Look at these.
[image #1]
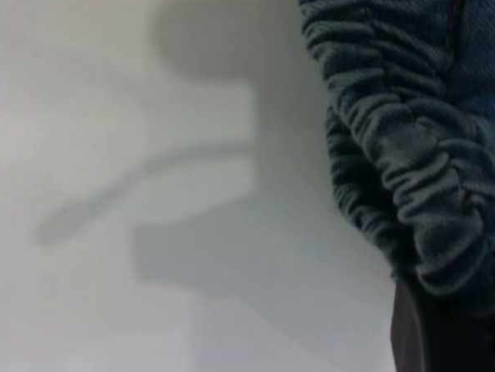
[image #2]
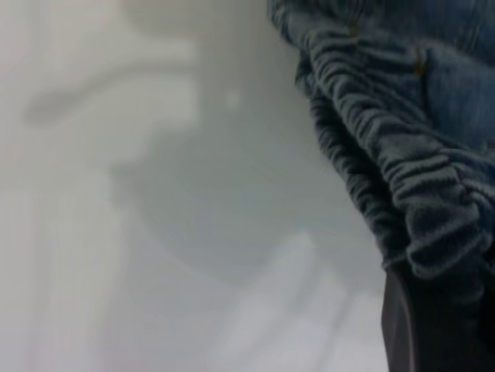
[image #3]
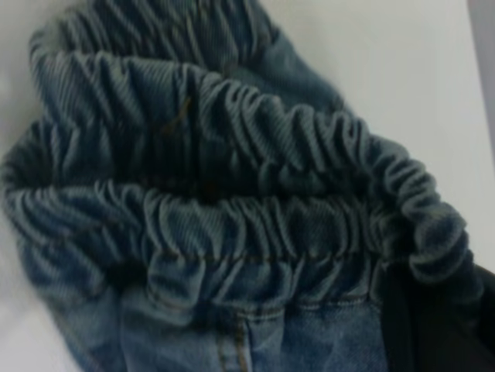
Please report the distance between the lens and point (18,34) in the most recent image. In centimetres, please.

23.2

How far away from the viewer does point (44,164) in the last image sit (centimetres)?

21.5

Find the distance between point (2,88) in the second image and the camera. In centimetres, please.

28.3

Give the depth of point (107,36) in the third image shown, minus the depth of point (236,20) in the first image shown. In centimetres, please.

-4.2

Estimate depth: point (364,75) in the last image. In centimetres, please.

33.1

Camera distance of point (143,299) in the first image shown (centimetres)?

27.8

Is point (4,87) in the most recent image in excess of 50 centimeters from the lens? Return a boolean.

false

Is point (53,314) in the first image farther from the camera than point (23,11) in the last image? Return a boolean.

true

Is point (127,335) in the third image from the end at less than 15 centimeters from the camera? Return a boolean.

false

